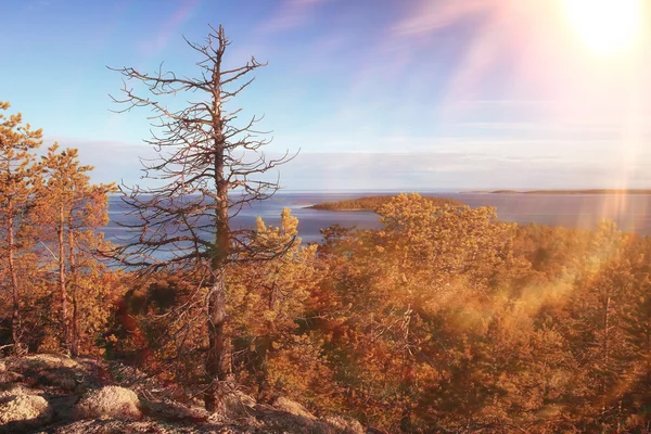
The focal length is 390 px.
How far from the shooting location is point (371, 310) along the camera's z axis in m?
25.2

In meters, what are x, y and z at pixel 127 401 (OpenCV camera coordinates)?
(-4.25, 3.97, 8.35)

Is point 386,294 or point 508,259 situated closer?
point 386,294

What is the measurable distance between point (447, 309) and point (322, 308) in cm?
908

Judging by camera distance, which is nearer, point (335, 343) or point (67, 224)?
point (67, 224)

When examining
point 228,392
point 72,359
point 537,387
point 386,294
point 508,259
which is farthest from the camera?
point 508,259

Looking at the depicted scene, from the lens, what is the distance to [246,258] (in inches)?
379

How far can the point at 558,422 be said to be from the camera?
20.4m

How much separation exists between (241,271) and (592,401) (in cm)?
2194

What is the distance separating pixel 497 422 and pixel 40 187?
88.6ft

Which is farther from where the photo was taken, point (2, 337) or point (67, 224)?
point (2, 337)

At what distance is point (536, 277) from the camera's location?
113 ft

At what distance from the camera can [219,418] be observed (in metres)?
8.86

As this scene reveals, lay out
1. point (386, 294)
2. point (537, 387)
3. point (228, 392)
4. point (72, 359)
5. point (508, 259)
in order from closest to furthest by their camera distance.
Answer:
point (228, 392) < point (72, 359) < point (537, 387) < point (386, 294) < point (508, 259)

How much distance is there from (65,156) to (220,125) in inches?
657

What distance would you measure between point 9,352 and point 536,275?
1502 inches

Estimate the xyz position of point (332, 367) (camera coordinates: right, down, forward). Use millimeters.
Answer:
(457, 9730, 25203)

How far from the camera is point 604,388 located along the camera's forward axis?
22.2 m

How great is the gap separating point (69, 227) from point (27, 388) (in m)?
14.0

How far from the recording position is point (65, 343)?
20.6m

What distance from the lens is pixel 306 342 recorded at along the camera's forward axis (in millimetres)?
20188

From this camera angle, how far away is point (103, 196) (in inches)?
875

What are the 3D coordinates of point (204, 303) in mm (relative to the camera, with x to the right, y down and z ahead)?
(-3110, 2218, 10008)
